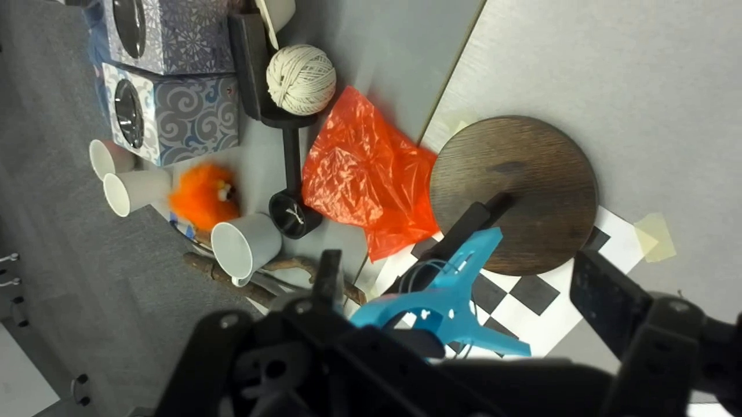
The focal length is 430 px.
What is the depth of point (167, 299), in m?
2.735
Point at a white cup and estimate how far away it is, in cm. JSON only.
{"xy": [246, 246], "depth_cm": 63.4}
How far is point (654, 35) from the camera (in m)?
0.347
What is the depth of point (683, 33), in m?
0.337
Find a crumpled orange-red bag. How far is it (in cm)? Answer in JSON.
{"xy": [371, 174], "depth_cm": 51.5}
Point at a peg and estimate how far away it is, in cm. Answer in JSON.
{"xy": [461, 304], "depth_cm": 23.5}
